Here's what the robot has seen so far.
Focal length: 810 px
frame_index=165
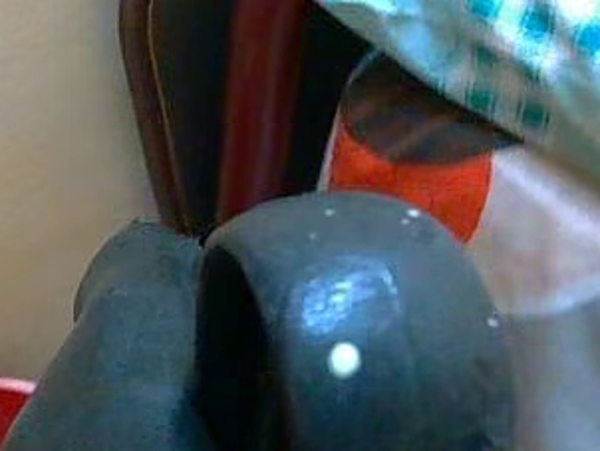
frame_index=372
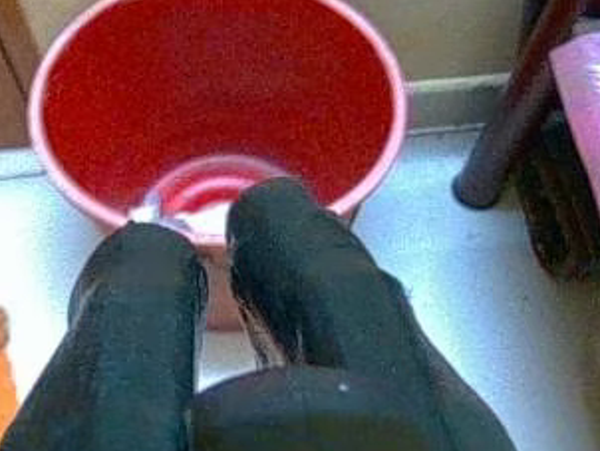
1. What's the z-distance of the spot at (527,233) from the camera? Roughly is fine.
Somewhere near 884 millimetres.
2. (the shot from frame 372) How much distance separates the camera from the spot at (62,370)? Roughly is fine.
66 millimetres or so.
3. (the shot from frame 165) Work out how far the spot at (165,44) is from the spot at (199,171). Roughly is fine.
Looks like 113 millimetres.
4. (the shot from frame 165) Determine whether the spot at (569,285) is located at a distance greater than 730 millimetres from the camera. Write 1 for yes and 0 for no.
0
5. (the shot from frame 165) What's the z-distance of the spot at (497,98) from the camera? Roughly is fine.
Somewhere near 423 millimetres.
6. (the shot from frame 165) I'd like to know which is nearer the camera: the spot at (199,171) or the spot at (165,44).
The spot at (165,44) is nearer the lens.
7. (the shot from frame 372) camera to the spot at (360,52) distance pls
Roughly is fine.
The spot at (360,52) sits about 659 millimetres away.
